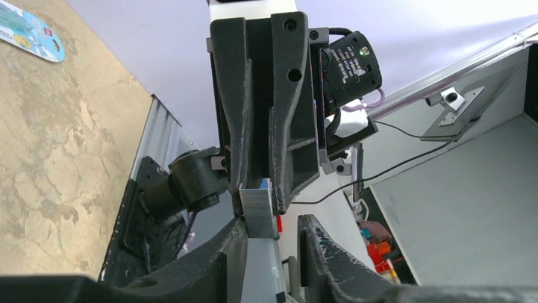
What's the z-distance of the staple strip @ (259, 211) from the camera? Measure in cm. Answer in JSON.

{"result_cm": 13.5}

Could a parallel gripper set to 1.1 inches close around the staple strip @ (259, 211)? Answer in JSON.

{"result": true}

